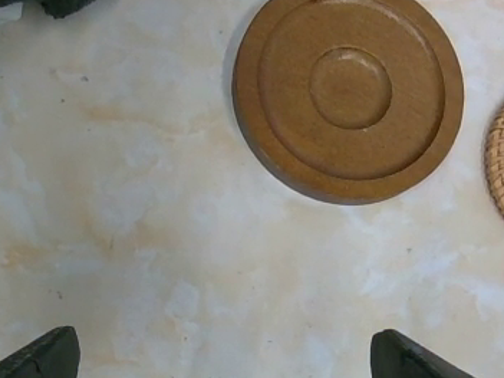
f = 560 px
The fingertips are 9.8 centimetres off the floor.
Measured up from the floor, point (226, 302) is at 0.0 centimetres.
